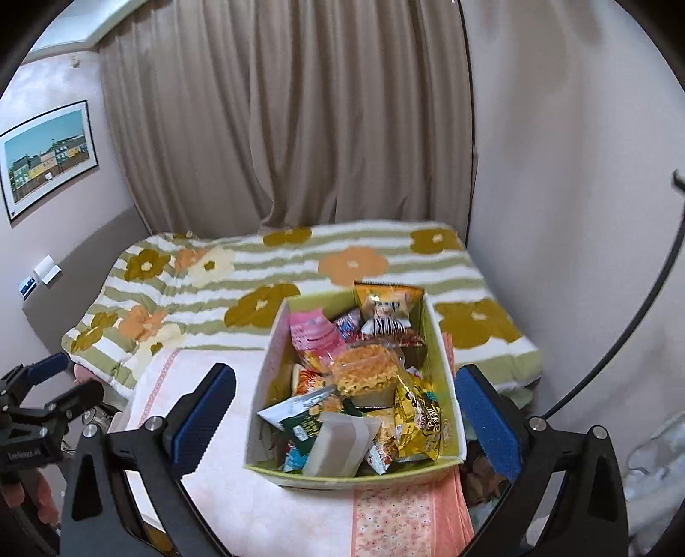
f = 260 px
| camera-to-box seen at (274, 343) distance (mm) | 393 |
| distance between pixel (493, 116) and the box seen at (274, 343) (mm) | 1218 |
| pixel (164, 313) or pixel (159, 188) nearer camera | pixel (164, 313) |
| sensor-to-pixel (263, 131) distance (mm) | 1109 |
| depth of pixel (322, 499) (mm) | 290 |
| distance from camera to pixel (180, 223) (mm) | 1571 |
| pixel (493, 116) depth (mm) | 820 |
